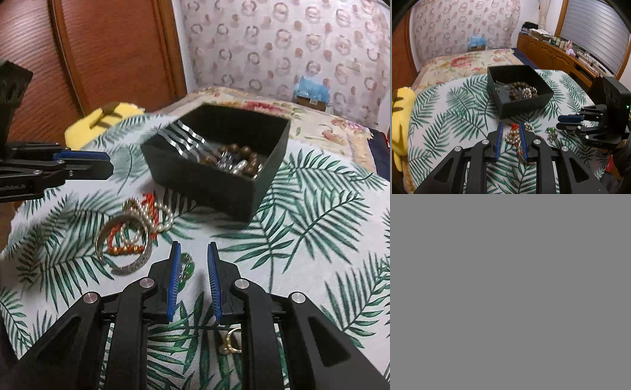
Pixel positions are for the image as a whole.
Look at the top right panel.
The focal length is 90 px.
Query: 0.08 meters — is the black open box at (526, 104) closer than that to the camera?
Result: no
Query: is the wooden cabinet at (549, 55) nearer to camera compared to the floral bed at (463, 64)
Result: no
Query: From where this photo was taken, how far away is point (588, 128)? Answer in metres. Just the number.
Result: 0.12
Query: Can you tell if point (582, 119) is closer to the camera than point (574, 64)?
Result: yes
